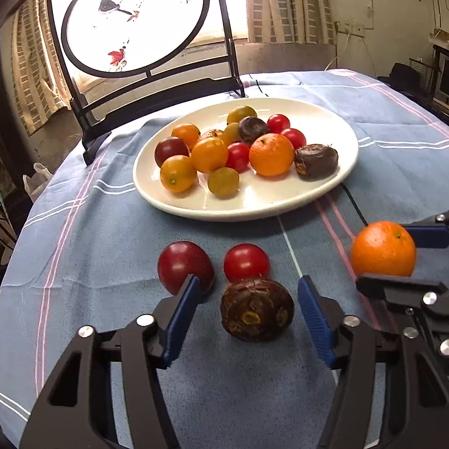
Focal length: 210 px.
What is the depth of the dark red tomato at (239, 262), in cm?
13.2
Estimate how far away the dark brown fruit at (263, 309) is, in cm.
11.6
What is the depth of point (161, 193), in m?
0.20
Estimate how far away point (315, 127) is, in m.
0.25
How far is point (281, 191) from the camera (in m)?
0.19
